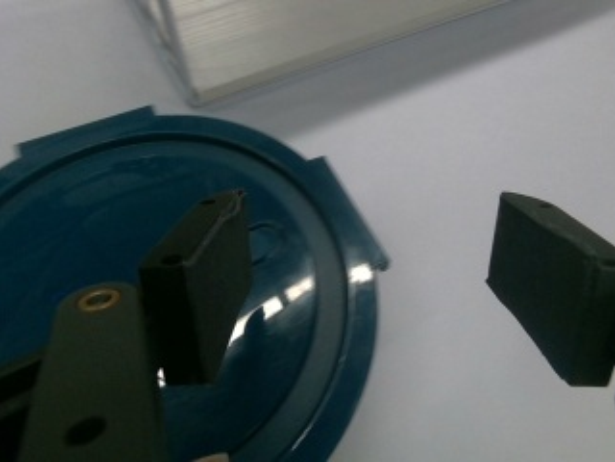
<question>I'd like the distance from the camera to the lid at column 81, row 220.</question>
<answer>0.159 m</answer>
